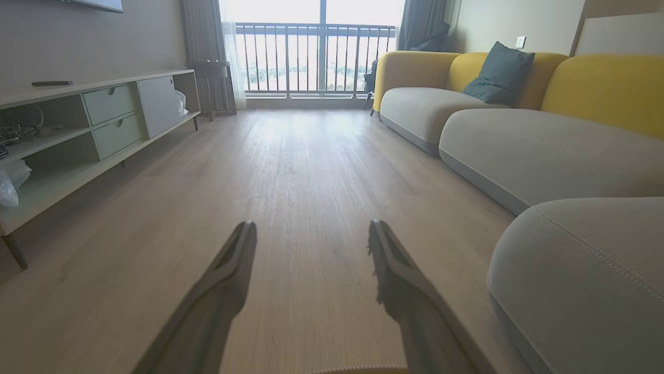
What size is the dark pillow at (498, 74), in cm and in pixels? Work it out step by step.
Actual size ~ 35.9 cm
Edges: (486, 102), (510, 48)
Size in the image = sqrt((510 - 486)**2 + (102 - 48)**2) = 59 px
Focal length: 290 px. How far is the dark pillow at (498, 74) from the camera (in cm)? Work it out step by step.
Distance = focal length * actual size / size in the image = 290 * 35.9 / 59 = 176.5 cm
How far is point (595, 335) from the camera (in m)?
0.416
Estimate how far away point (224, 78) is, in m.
2.907
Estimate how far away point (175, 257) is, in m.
0.931
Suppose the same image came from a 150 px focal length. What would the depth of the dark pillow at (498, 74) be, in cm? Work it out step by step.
Distance = focal length * actual size / size in the image = 150 * 35.9 / 59 = 91.3 cm
